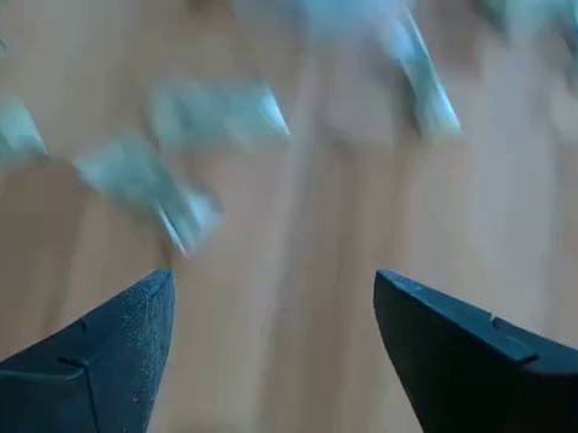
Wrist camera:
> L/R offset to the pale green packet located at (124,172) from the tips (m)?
Probably 0.064 meters left.
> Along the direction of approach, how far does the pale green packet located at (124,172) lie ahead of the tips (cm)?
About 7.9 centimeters along the axis.
